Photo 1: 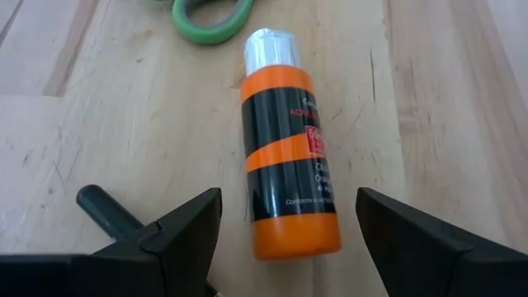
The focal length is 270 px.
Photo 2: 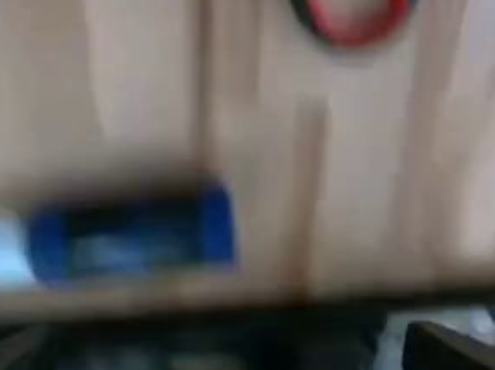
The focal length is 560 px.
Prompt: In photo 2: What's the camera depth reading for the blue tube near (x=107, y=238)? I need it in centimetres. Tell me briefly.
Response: The distance between the lens and the blue tube near (x=107, y=238) is 20.2 centimetres.

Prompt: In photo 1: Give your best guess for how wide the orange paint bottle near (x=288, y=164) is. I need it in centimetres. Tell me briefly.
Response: The orange paint bottle near (x=288, y=164) is approximately 3.1 centimetres in width.

